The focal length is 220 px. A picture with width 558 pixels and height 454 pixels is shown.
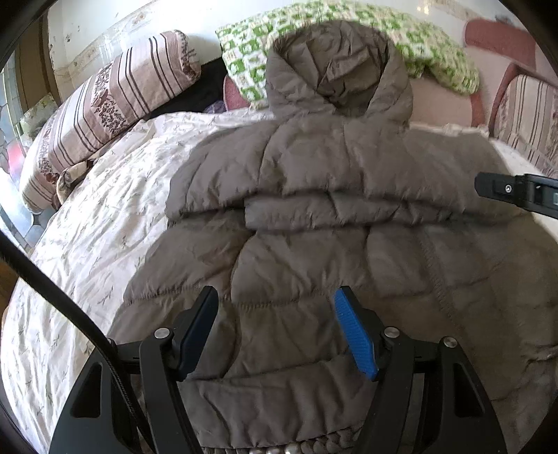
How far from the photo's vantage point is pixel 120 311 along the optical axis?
0.427ft

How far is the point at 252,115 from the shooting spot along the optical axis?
43.4cm

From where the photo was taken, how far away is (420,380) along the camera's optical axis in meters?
0.071

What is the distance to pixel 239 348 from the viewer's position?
11.1 cm

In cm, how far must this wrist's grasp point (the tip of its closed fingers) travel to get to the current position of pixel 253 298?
1.7

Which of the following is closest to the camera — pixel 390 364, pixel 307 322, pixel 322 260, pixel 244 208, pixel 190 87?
pixel 390 364

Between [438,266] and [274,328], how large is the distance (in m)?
0.136

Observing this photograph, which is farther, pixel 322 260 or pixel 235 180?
pixel 235 180

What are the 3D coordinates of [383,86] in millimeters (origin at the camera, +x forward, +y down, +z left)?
(293, -272, -197)

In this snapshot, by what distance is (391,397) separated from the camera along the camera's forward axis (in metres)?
0.040

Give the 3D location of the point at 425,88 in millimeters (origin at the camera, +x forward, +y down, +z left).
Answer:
(362, -377, -386)

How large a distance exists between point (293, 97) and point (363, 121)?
6.43 inches

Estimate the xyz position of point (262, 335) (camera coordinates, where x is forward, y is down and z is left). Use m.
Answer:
(0.116, 0.060, 0.009)

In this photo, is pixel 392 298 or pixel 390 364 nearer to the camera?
pixel 390 364

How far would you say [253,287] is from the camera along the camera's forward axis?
0.452ft

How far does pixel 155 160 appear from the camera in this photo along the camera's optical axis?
1.216 ft

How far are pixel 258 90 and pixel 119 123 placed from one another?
1.258 feet

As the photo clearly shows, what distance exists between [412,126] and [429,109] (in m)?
0.100

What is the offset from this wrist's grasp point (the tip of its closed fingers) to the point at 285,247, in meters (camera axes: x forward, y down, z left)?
(0.026, -0.025, -0.006)

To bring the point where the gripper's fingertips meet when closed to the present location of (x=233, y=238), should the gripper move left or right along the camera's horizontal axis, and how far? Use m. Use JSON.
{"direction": "left", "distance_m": 0.035}

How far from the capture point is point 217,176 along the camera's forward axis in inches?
6.93

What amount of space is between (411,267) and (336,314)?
0.072 metres

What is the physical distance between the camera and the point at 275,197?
166mm

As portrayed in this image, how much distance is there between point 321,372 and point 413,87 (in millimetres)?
611

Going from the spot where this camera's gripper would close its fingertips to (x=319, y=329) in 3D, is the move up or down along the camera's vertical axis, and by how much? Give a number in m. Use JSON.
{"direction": "down", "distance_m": 0.021}

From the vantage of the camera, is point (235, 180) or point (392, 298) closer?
point (392, 298)

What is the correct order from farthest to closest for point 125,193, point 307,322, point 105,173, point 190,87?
point 190,87
point 105,173
point 125,193
point 307,322
